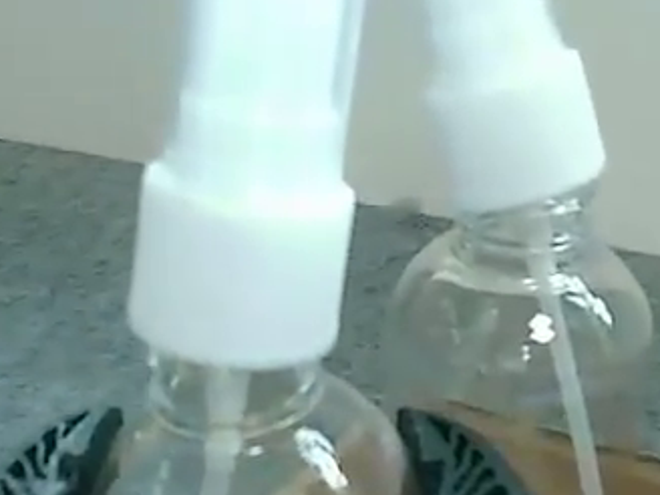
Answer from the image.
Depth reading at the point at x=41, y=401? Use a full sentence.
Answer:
The camera is separated from the point at x=41, y=401 by 10.6 in.
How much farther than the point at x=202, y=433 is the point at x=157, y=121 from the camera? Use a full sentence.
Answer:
The front-to-back separation from the point at x=202, y=433 back to the point at x=157, y=121 is 12.8 in.
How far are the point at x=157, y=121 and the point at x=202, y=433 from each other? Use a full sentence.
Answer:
The point at x=157, y=121 and the point at x=202, y=433 are 13.5 in apart.
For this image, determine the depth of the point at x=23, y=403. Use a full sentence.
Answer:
The distance between the camera and the point at x=23, y=403 comes out to 10.6 in.
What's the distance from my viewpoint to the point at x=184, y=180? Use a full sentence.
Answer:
Along the camera's viewing axis, the point at x=184, y=180 is 3.5 in out.
